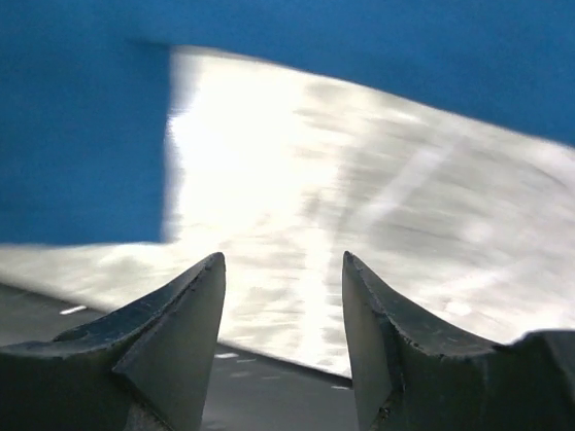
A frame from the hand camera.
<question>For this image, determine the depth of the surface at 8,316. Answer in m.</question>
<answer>Roughly 0.268 m from the viewpoint.</answer>
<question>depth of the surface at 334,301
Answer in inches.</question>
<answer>I'd say 9.7 in.</answer>
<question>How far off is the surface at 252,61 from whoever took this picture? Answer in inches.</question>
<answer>About 7.9 in from the camera.</answer>
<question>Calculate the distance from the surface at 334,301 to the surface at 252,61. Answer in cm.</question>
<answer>I get 14.5 cm.</answer>
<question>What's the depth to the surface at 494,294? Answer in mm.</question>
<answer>It's about 236 mm away.</answer>
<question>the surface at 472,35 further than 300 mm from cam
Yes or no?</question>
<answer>No</answer>
